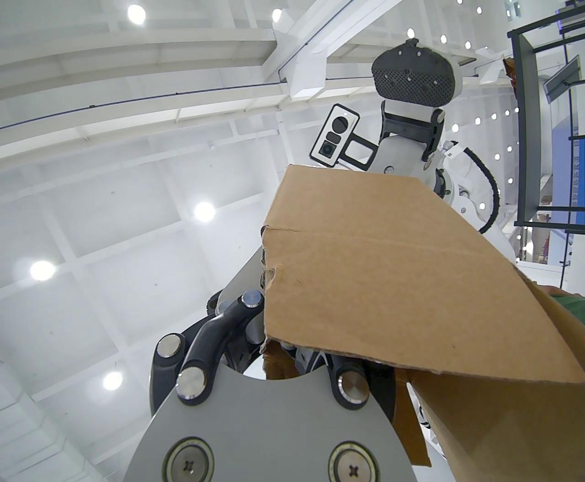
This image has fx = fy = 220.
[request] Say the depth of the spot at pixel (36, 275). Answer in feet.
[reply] 10.8 ft.
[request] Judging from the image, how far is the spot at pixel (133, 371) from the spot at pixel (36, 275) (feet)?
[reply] 7.4 ft.
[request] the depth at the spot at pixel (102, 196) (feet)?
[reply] 10.8 ft.
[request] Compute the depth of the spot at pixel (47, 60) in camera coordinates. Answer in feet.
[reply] 7.2 ft.
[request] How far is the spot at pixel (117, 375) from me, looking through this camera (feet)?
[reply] 12.8 ft.
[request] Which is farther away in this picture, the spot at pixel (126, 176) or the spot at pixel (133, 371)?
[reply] The spot at pixel (133, 371).
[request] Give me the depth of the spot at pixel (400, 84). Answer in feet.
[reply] 0.4 ft.
